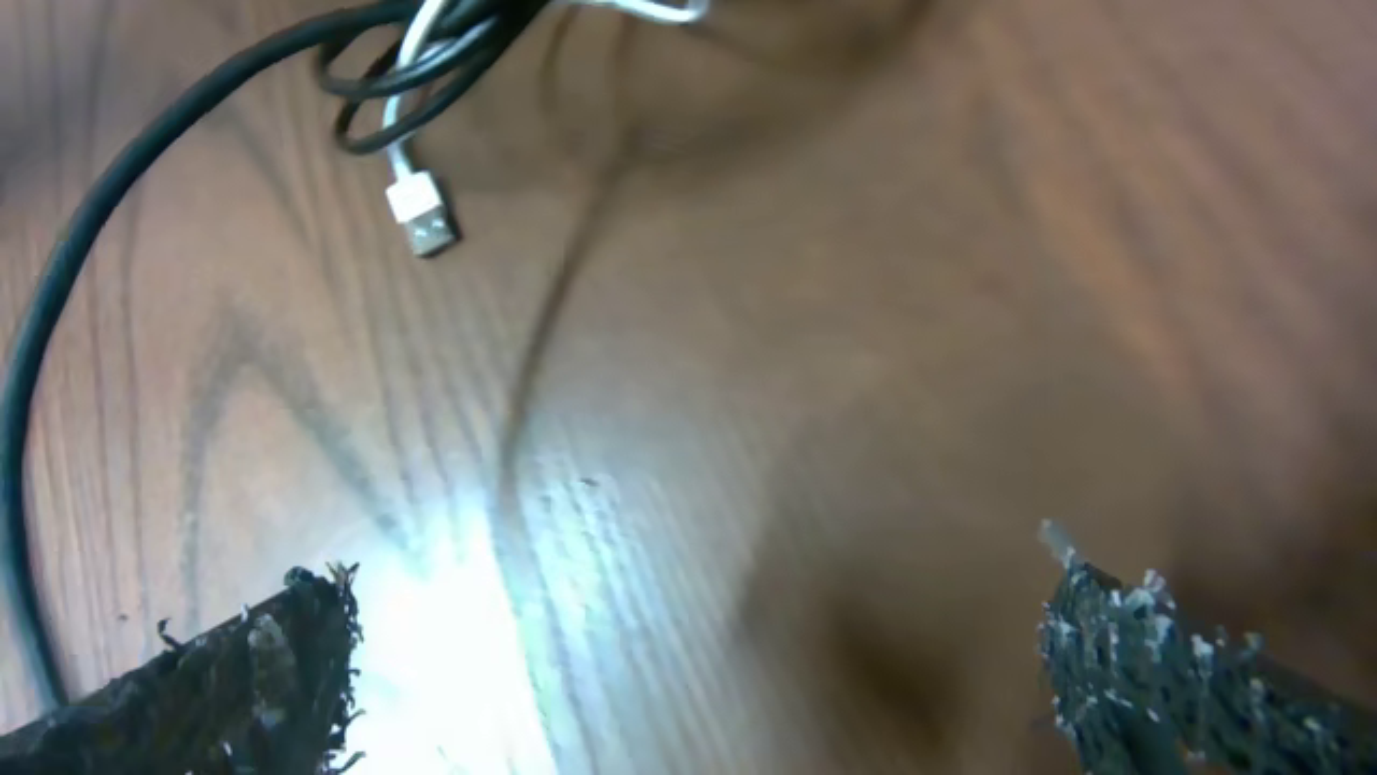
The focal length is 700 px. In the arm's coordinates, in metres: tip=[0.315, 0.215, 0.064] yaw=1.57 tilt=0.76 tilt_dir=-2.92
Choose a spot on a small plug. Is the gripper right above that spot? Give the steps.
Small plug: pixel (414, 194)
Spot straight below the gripper: (746, 625)
Error right in the picture ~ -0.099 m
Error up in the picture ~ 0.125 m
Picture right, in the arm's axes = (cos(yaw), sin(yaw)) = (cos(1.57), sin(1.57)) = (0.001, 1.000)
Picture up, in the arm's axes = (-sin(yaw), cos(yaw)) = (-1.000, 0.001)
Move = error right * picture right + error up * picture up = -0.099 * (0.001, 1.000) + 0.125 * (-1.000, 0.001) = (-0.125, -0.099) m
Target = tip + move = (0.315, 0.215) + (-0.125, -0.099) = (0.190, 0.116) m
Distance to move = sqrt((-0.125)**2 + (-0.099)**2) = 0.159 m
Lined up (within 0.02 m)? 0.159 >= 0.02, so no
